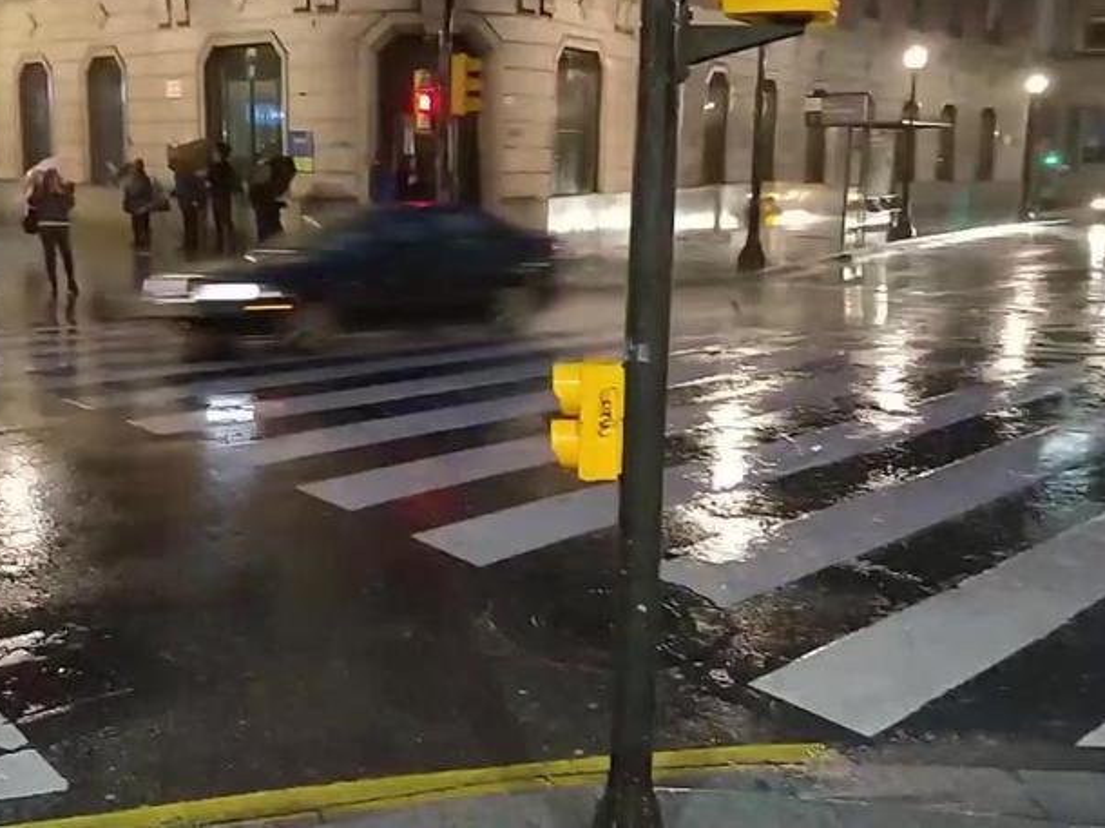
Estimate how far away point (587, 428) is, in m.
4.137
